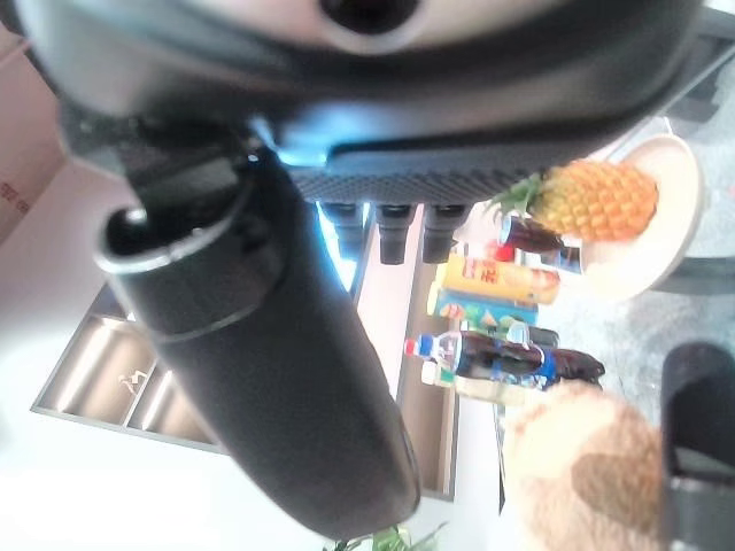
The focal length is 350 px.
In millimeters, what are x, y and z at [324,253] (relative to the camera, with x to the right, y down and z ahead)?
(-9, -8, 79)

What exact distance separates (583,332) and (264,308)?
59.1 cm

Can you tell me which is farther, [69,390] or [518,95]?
[69,390]

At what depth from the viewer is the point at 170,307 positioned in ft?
0.211

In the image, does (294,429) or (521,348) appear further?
(521,348)

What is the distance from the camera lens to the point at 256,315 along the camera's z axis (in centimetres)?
7.0

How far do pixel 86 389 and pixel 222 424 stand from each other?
2076 millimetres

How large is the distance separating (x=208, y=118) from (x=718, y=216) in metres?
0.477

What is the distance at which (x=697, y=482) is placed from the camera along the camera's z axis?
0.403ft

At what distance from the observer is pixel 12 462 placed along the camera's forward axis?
1.503 m

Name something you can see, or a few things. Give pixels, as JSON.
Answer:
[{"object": "cloth", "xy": [574, 471]}, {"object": "pineapple", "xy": [592, 195]}]

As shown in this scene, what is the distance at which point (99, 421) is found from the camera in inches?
63.08

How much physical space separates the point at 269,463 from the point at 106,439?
6.544ft

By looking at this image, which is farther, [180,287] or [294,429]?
[294,429]

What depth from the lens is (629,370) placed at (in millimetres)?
429

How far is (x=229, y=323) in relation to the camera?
0.069 m

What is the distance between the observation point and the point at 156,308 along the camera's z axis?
0.065 m

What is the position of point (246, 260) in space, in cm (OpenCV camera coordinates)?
(-2.2, -0.5, 6.4)
